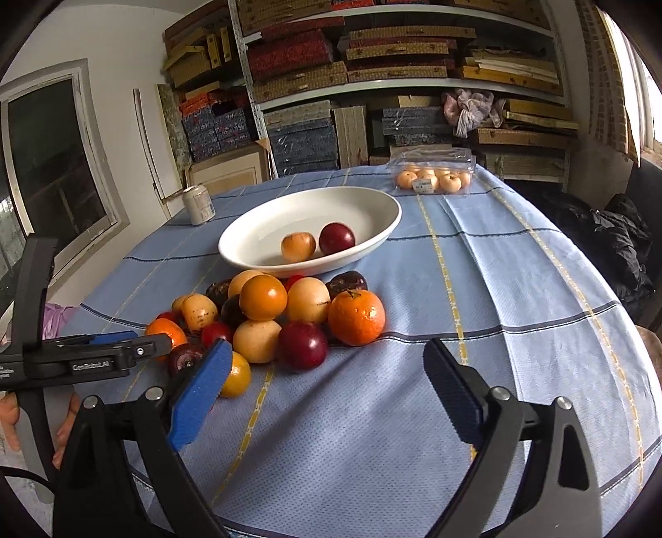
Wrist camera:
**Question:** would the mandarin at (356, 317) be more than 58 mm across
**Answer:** No

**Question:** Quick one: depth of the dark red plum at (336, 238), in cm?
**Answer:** Approx. 27.3 cm

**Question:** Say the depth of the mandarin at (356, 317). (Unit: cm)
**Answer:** Approx. 18.7 cm

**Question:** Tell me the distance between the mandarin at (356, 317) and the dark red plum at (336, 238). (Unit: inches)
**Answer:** Approx. 4.4 in

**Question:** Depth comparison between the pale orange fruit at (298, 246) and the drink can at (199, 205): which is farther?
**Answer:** The drink can

